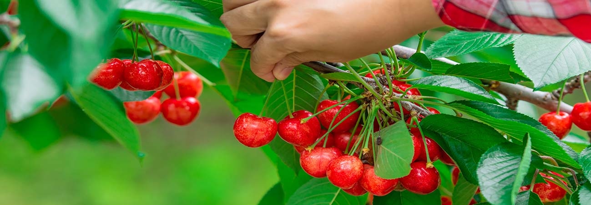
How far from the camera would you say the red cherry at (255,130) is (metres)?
0.441 metres

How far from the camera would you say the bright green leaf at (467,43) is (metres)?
0.454 metres

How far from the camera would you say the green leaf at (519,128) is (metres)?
0.415 metres

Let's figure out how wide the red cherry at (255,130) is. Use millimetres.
23 millimetres

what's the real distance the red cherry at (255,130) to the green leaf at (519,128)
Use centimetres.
13.6 centimetres

